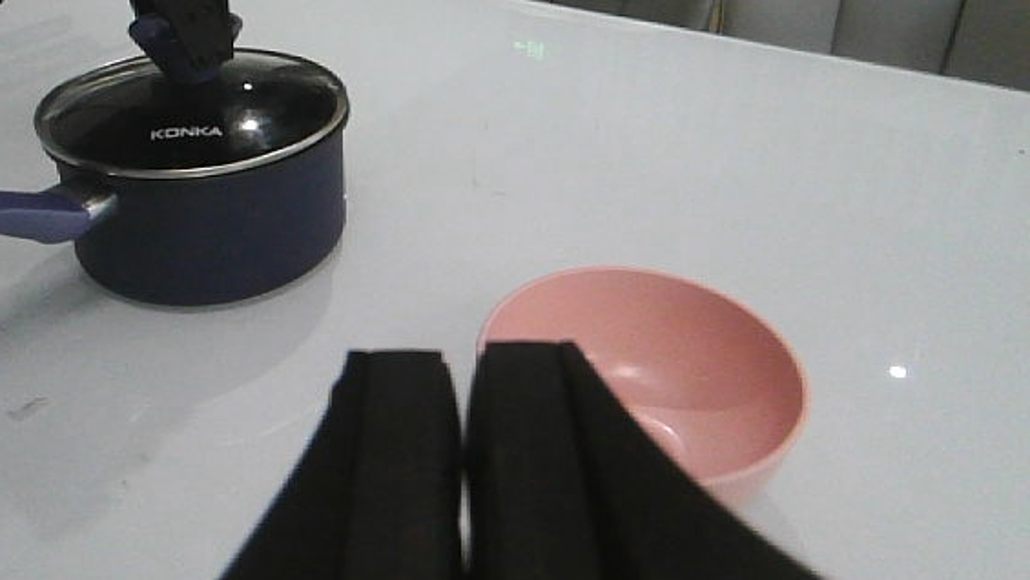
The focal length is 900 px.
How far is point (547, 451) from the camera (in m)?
0.091
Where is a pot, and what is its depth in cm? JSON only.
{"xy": [201, 192], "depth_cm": 45.5}
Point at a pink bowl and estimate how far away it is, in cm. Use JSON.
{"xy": [704, 374], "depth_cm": 41.9}
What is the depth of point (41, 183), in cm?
62.0
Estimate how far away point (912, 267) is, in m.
0.545
